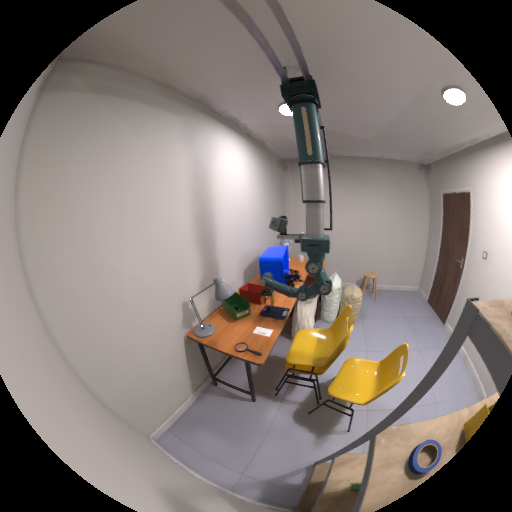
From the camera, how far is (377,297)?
8.381 feet

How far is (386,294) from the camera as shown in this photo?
8.467 ft

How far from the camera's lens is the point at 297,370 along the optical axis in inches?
39.00

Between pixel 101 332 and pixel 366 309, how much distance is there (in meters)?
3.173

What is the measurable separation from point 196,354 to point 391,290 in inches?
142.14

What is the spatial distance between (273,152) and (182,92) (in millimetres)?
2061

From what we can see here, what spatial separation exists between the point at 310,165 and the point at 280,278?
1.100 m

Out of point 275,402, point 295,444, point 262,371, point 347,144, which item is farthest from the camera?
point 347,144

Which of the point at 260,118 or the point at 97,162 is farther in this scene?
the point at 260,118

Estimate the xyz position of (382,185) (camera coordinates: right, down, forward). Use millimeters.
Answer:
(2330, -1299, 2333)

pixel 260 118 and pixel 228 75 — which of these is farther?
pixel 260 118

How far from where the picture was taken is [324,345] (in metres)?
1.154

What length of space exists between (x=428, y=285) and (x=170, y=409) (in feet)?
13.781

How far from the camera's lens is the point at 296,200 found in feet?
10.321

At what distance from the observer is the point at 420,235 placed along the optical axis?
2.182 metres

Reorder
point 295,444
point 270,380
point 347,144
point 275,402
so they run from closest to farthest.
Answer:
point 295,444 → point 275,402 → point 270,380 → point 347,144

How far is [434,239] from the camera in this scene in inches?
73.38

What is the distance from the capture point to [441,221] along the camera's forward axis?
1.588 m

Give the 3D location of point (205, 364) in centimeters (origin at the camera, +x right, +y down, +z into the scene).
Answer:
(-47.0, 101.0, 131.1)

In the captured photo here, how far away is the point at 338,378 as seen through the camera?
0.914m

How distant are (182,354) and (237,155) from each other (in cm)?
195.2

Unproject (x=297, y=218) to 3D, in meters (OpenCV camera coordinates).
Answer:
(0.821, -0.742, 3.238)

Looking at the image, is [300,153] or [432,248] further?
[432,248]
